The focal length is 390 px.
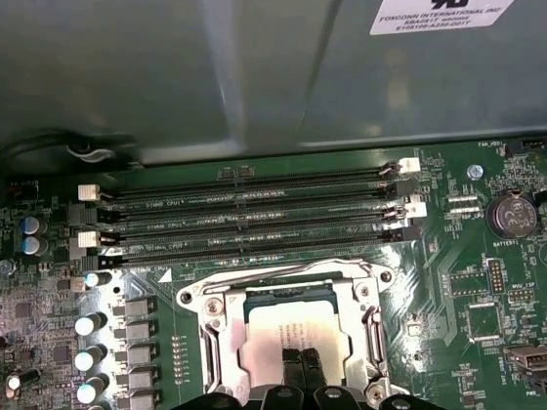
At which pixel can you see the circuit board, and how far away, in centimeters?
[508, 301], 18.5 centimeters

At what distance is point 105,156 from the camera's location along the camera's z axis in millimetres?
169

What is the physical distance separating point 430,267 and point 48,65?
0.566 feet

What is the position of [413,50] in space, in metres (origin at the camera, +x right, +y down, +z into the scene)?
(0.038, -0.042, 0.105)

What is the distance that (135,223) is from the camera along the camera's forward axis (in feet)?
0.591

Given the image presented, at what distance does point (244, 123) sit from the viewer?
152mm

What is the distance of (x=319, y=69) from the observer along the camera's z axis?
4.40 inches

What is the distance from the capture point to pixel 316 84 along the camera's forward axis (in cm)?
12.1

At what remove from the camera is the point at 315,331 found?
0.564 feet

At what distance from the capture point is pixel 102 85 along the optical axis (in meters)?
0.114

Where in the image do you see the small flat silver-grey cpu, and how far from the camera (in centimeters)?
(289, 327), 17.1 centimeters

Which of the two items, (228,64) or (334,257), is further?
(334,257)

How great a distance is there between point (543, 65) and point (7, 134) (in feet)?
0.601

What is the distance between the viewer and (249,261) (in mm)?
181

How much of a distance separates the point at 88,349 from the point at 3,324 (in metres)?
0.043

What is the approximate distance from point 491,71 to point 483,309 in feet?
0.380

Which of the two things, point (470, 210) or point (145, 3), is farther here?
point (470, 210)

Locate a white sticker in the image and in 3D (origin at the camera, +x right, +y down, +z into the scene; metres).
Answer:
(448, 6), at (0.039, -0.044, 0.086)

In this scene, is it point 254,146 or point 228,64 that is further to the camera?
point 254,146

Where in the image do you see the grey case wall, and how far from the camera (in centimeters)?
[206, 57], 10.3 centimeters

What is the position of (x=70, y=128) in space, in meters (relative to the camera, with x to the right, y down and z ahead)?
(-0.076, -0.029, 0.144)
